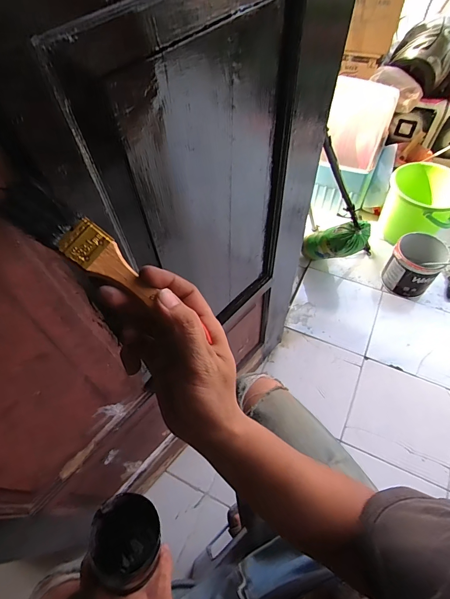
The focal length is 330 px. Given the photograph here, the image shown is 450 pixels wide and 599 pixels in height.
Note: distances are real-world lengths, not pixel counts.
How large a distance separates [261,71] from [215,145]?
3.39 inches

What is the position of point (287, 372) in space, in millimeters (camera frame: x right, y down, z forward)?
(208, 243, 1116)

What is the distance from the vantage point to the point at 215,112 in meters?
0.336

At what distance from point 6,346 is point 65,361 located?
7.9 centimetres

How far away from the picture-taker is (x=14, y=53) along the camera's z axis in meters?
0.190

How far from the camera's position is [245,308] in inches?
28.63

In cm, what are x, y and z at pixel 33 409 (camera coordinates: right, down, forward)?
(-22.0, 12.6, 38.6)

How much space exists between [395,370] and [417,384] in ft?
0.238

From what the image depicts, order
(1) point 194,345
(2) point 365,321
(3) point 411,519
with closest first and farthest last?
(1) point 194,345
(3) point 411,519
(2) point 365,321

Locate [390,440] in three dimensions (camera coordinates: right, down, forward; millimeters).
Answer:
(496, 423, 1005)

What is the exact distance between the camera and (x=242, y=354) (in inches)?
36.30

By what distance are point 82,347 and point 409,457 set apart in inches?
39.75

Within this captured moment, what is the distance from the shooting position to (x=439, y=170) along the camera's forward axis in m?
1.242

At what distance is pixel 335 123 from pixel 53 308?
130.9 cm

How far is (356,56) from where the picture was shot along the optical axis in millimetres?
1431

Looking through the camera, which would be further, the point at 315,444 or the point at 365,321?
the point at 365,321

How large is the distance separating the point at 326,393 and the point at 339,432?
120 mm

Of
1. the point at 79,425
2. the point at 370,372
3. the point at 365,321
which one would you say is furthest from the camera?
the point at 365,321

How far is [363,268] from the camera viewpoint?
1.338 meters

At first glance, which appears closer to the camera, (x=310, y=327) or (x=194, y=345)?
(x=194, y=345)

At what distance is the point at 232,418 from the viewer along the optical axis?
0.247 metres

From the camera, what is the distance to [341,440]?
1.020 metres

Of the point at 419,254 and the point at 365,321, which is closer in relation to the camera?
the point at 365,321
